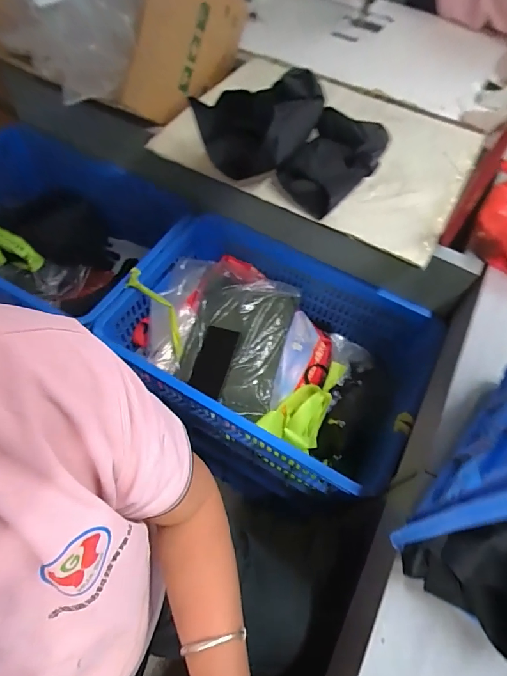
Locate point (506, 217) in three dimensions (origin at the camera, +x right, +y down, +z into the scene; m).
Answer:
(0.436, -0.207, 0.686)

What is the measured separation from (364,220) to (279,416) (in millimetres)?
421

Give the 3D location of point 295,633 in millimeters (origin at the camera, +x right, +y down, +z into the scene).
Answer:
(58, 404, 541)

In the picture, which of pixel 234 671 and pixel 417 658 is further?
pixel 417 658

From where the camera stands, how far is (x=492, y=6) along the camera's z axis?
1.169 metres

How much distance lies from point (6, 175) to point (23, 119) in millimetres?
159

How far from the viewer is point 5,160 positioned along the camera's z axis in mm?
1093

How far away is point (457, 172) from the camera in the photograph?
826 millimetres

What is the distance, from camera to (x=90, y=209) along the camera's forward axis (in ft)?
3.585

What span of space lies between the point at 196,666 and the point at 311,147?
808 millimetres

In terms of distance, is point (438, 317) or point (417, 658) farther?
point (438, 317)

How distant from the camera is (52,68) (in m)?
0.749

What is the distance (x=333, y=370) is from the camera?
93.7 cm

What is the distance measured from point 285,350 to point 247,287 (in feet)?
0.561

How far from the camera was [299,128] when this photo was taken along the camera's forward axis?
728 mm

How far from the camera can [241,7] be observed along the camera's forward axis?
1.077 m

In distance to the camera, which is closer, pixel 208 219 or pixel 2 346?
pixel 2 346

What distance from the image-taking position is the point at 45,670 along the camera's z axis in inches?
10.28

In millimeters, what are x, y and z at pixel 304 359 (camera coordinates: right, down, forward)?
(119, 51, 937)

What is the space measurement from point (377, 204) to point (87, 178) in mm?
749

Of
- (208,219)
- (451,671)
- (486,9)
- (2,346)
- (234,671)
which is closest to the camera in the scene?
(2,346)

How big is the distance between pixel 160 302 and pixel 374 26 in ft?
3.371

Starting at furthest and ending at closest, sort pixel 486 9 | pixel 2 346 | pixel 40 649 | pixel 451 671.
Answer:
1. pixel 486 9
2. pixel 451 671
3. pixel 40 649
4. pixel 2 346
